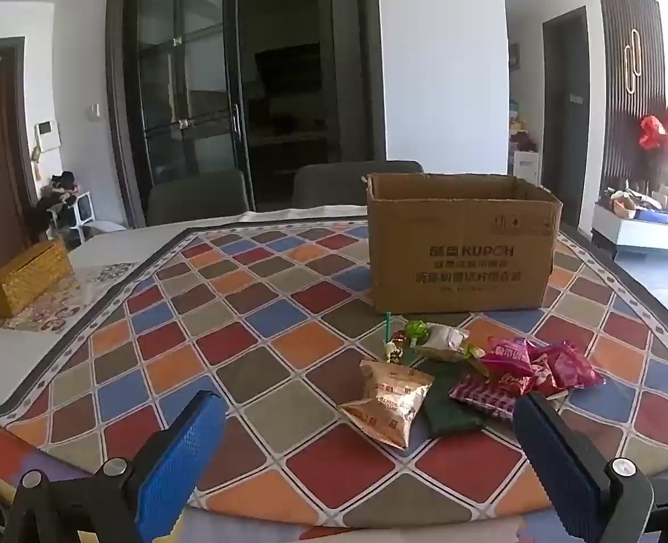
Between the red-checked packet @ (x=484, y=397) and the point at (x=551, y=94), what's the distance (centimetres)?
376.5 cm
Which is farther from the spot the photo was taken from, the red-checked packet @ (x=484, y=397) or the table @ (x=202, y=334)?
The table
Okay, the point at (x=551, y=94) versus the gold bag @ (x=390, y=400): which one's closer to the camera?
The gold bag @ (x=390, y=400)
